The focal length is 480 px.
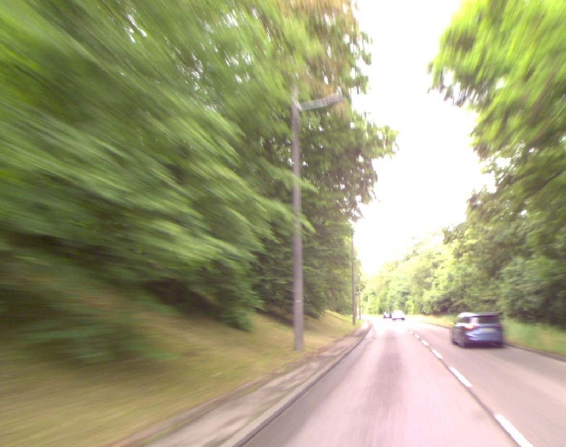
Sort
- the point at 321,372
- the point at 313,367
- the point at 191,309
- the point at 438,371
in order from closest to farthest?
1. the point at 438,371
2. the point at 321,372
3. the point at 313,367
4. the point at 191,309

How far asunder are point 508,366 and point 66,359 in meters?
10.4

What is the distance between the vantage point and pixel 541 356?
1350cm

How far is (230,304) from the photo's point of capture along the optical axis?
55.7 ft

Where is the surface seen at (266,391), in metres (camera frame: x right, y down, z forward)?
(-0.31, 3.39, 9.62)

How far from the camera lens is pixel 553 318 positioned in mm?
19891

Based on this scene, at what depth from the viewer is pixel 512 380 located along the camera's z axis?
9526 millimetres

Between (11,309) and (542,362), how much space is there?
12758mm

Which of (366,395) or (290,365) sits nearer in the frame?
(366,395)

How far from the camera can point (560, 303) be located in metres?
17.4

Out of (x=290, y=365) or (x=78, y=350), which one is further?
(x=290, y=365)

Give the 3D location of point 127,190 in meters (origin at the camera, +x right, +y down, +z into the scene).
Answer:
(-1.81, -0.35, 6.75)

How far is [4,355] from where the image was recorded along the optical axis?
25.0ft

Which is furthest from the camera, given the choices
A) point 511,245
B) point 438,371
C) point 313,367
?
point 511,245

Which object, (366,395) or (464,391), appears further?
(366,395)

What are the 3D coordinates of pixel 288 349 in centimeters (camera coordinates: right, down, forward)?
(26, 447, 1697)

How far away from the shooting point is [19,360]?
25.0 ft

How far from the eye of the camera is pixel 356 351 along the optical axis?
63.2ft

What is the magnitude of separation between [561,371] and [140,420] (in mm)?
9711

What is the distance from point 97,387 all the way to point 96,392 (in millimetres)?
238

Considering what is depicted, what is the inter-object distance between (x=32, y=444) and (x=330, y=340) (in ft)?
64.5

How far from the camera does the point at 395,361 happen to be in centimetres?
1494

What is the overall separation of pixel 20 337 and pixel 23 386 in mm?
1774
